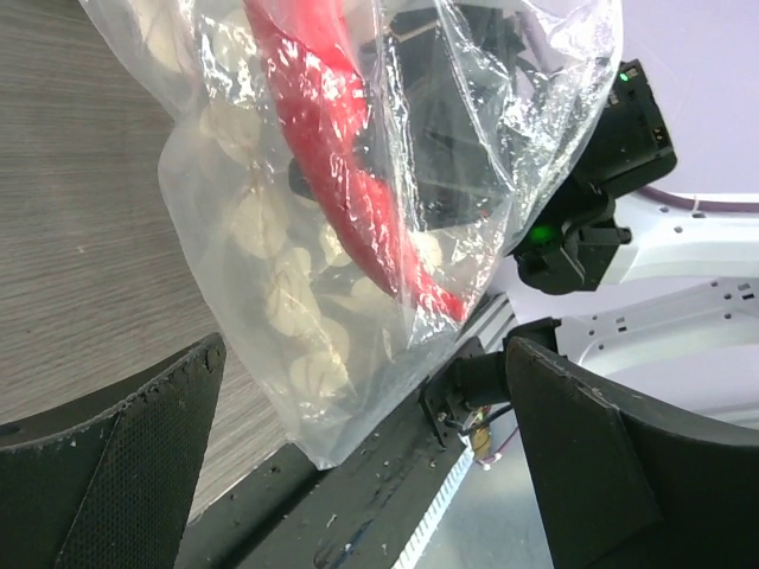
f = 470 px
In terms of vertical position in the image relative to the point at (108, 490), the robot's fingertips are further up.
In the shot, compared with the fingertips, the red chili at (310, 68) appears higher.
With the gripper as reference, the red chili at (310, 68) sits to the left.
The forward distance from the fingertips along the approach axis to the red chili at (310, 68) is 0.07 m.
